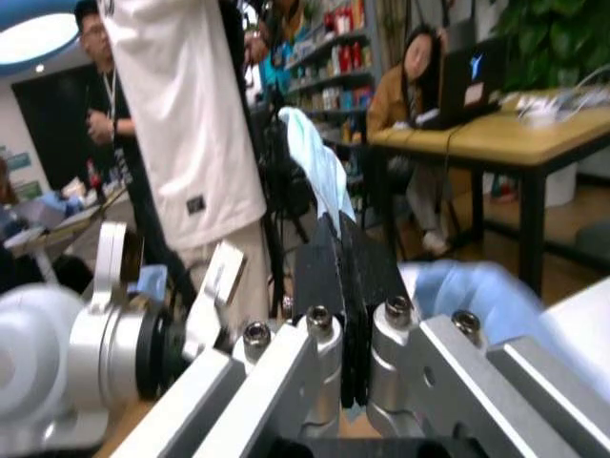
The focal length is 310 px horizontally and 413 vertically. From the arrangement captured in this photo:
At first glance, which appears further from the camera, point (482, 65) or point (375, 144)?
point (375, 144)

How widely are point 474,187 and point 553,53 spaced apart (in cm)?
74.7

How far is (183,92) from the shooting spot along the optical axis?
2.452 ft

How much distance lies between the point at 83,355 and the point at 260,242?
0.643 meters

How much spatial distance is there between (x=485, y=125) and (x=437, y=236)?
2.395 feet

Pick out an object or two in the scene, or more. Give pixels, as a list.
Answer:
- pale blue face mask [310, 157]

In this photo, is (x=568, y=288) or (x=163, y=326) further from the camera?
(x=568, y=288)

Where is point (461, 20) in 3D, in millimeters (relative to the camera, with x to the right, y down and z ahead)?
(1467, -1472, 2851)

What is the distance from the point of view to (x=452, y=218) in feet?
7.018

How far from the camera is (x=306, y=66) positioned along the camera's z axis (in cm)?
382.3

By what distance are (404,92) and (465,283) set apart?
1.996 metres

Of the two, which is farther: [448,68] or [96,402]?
[448,68]

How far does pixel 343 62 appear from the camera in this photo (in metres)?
2.693

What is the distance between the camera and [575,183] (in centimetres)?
227.6

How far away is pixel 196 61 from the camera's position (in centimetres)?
74.0

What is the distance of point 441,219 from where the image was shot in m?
1.974

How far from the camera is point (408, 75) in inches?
76.70

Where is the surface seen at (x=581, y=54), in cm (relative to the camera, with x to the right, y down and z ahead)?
(167.4, -79.8, 185.2)
